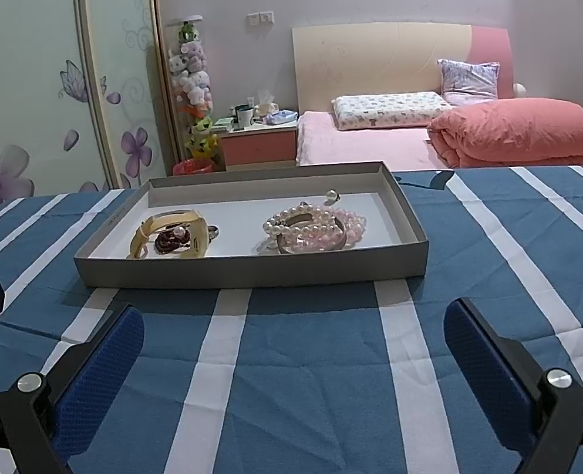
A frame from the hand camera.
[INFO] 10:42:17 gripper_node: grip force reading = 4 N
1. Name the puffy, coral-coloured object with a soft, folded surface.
a folded quilt
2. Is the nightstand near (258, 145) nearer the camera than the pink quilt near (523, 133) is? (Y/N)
N.
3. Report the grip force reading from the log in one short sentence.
The grip force reading is 4 N.
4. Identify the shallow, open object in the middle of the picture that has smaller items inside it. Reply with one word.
Tray
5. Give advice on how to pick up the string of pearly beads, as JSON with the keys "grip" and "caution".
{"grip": "close gently around several beads at once", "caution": "lift slowly so the strand does not snag or snap"}
